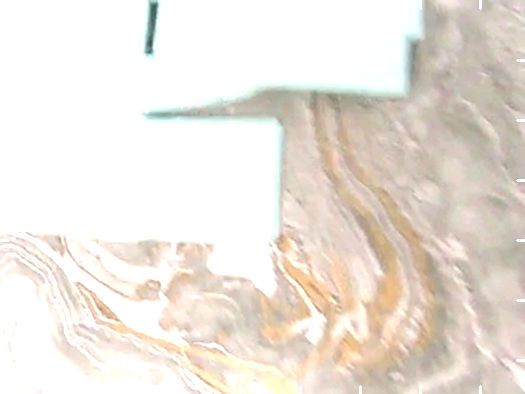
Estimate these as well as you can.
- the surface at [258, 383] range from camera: 176 millimeters
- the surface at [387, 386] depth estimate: 162 millimeters
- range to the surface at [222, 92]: 189 millimeters
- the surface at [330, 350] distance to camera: 169 millimeters
